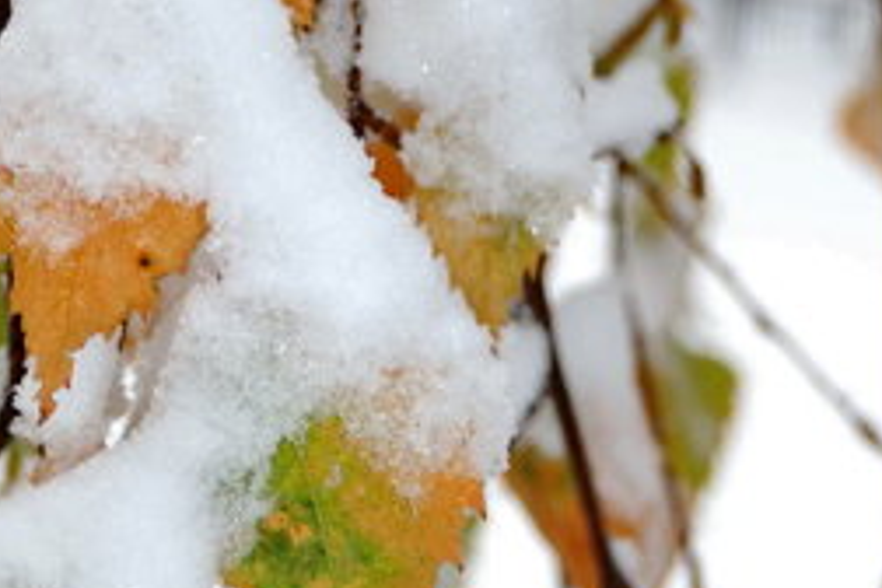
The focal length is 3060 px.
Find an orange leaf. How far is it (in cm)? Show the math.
Pixel: (82, 260)
Endpoints: (15, 295), (201, 208)
Size in pixels = sqrt((201 - 15)^2 + (295 - 208)^2) = 205 px
Physical size ≈ 2.1 cm
Depth = focal length * physical size / size in pixels = 3060 * 2.1 / 205 = 31.3 cm
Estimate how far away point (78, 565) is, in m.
0.310
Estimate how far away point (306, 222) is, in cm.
31.6
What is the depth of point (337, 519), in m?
0.312
